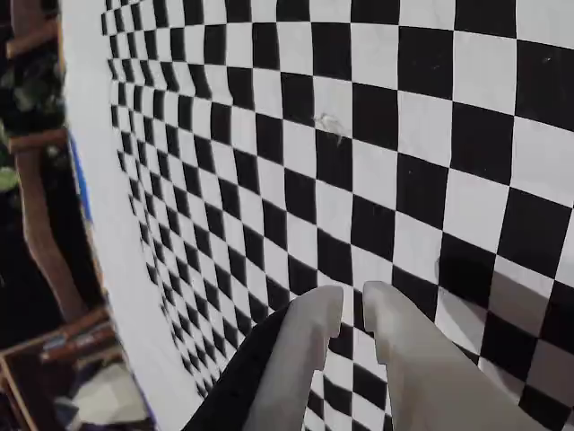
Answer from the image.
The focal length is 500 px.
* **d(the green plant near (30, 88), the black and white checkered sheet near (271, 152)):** 0.887 m
